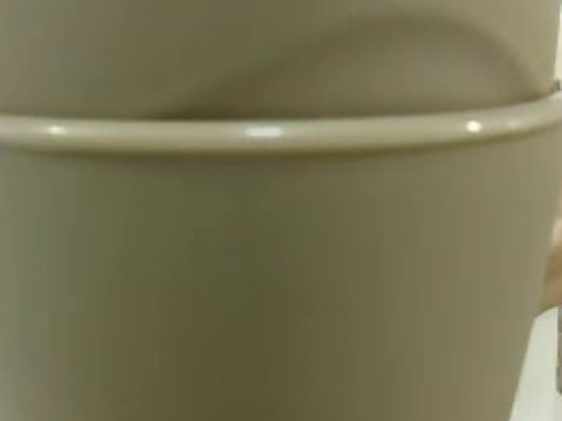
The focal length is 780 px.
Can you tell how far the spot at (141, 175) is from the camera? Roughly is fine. 0.06 m.
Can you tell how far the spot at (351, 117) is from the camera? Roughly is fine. 0.06 m.
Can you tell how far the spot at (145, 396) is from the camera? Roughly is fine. 0.07 m.
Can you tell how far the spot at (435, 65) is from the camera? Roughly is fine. 0.06 m.
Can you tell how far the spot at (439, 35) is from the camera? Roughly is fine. 0.06 m.
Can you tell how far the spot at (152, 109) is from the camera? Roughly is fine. 0.06 m.
